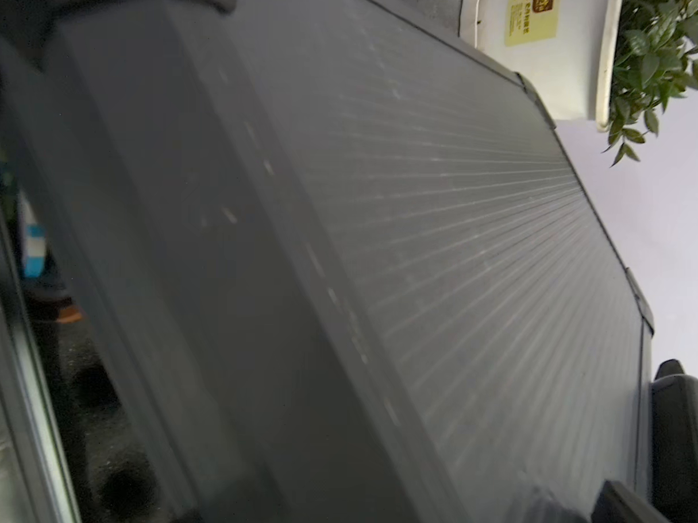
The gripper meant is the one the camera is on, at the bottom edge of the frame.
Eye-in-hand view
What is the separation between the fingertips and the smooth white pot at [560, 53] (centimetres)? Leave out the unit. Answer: 39.6
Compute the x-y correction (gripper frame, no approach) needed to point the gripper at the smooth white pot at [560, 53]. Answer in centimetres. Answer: right 14.5, up 10.7
